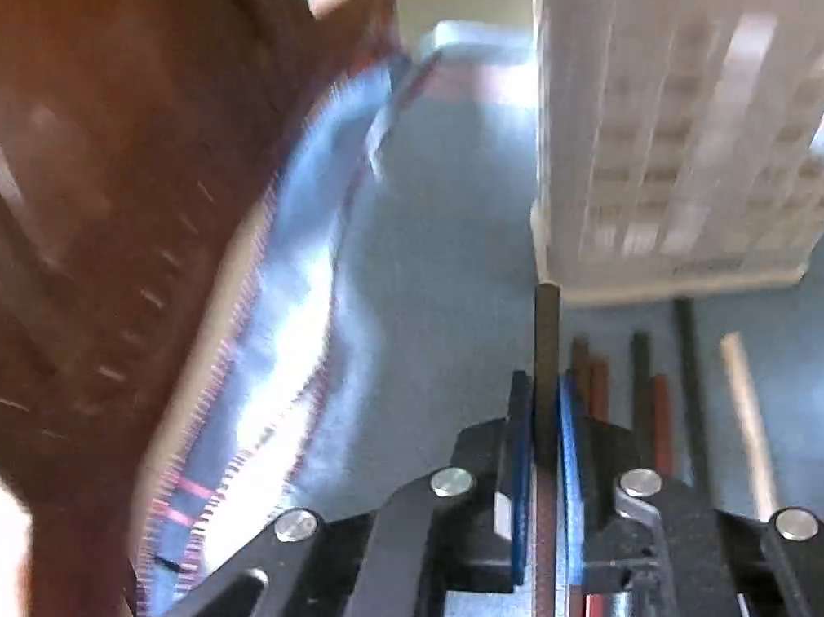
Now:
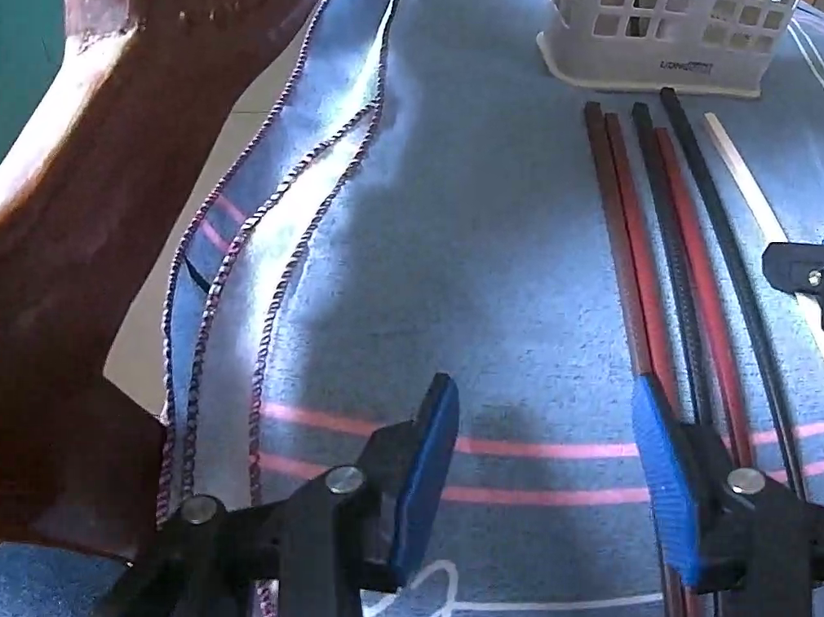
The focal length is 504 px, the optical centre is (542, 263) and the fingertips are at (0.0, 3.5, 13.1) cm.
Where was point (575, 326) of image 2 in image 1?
out of view
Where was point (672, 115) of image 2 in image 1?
[682, 344]
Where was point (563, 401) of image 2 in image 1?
out of view
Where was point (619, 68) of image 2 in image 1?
[621, 279]
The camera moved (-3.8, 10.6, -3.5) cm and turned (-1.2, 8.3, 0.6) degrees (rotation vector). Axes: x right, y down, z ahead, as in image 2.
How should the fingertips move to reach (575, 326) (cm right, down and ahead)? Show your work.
In image 1: out of view, so can't triangulate
Depth by eye ≈ 16.5 cm
Right of the camera = (x − centre x) × depth ÷ focal length = (575 − 542) × 16.5 ÷ 504 = 1.1 cm
Down from the camera = (y − centre y) × depth ÷ focal length = (326 − 263) × 16.5 ÷ 504 = 2.1 cm
From the fingertips = (right, down, depth) − fingertips = (1.1, 2.1, 16.5) − (0.0, 3.5, 13.1) = (1.1, -1.4, 3.4) cm
Between the fingers? no
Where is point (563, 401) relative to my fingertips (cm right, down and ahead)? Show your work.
In image 1: out of view, so can't triangulate
Depth by eye ≈ 14.8 cm
Right of the camera = (x − centre x) × depth ÷ focal length = (563 − 542) × 14.8 ÷ 504 = 0.6 cm
Down from the camera = (y − centre y) × depth ÷ focal length = (401 − 263) × 14.8 ÷ 504 = 4.1 cm
From the fingertips = (right, down, depth) − fingertips = (0.6, 4.1, 14.8) − (0.0, 3.5, 13.1) = (0.6, 0.6, 1.7) cm
Between the fingers? maybe
